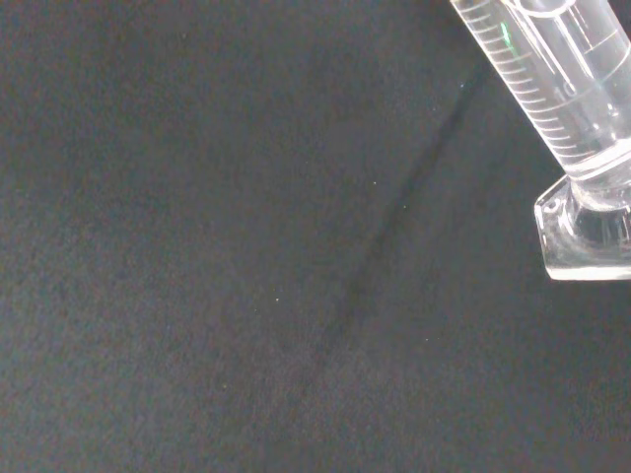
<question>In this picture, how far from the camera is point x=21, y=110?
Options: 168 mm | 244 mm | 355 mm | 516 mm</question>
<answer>244 mm</answer>
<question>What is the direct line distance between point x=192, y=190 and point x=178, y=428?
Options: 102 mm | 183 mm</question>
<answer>102 mm</answer>
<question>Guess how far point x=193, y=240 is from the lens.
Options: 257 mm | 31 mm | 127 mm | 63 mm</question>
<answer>257 mm</answer>
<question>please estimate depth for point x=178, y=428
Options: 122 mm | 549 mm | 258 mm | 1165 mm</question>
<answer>258 mm</answer>
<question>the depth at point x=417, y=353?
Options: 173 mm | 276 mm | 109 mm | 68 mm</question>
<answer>276 mm</answer>
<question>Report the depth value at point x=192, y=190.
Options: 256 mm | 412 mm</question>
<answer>256 mm</answer>
